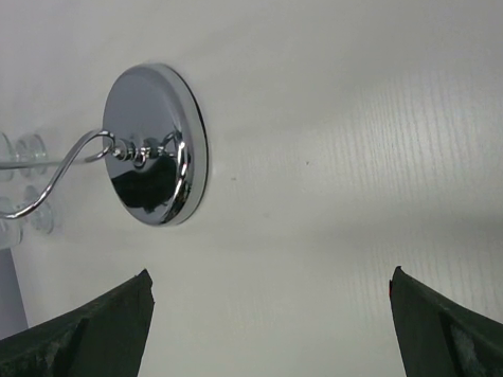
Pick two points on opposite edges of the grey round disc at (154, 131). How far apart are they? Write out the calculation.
Actual size: about 13.8 cm
Opposite edges: (150, 65), (160, 223)
Size in pixels = sqrt((160 - 150)^2 + (223 - 65)^2) = 158 px
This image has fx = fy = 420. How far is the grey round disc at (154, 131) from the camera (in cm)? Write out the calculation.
Distance from the camera = focal length * actual size / size in pixels = 420 * 13.8 / 158 = 36.7 cm
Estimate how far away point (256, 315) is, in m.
0.343
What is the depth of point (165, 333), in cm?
44.9
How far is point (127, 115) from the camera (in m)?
0.376
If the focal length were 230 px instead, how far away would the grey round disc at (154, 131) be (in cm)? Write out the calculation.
Distance from the camera = focal length * actual size / size in pixels = 230 * 13.8 / 158 = 20.1 cm
